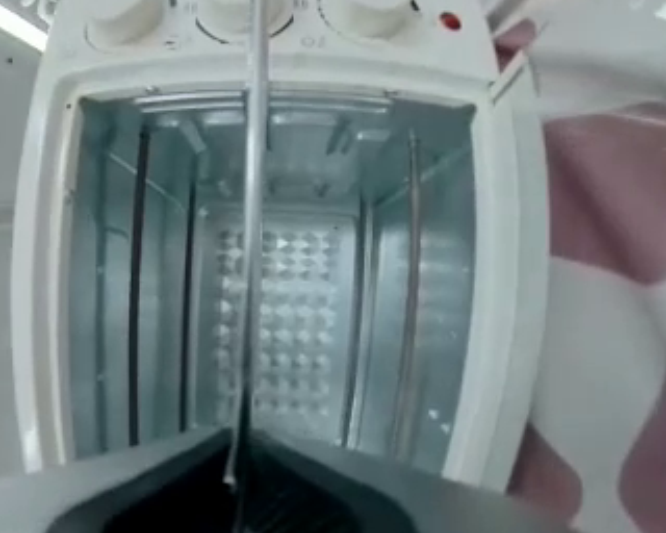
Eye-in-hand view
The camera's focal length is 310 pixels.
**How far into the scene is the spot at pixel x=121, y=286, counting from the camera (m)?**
Close to 0.186 metres.

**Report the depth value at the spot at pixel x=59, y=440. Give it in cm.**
The camera is 11.4 centimetres from the spot at pixel x=59, y=440.

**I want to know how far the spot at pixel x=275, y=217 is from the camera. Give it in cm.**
It's 37.2 centimetres away.

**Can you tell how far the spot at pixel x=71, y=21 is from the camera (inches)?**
4.1 inches from the camera.

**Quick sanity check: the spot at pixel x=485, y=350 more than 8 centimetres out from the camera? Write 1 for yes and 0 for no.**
1

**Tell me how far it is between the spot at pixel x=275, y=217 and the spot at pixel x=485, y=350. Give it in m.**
Close to 0.278 metres.

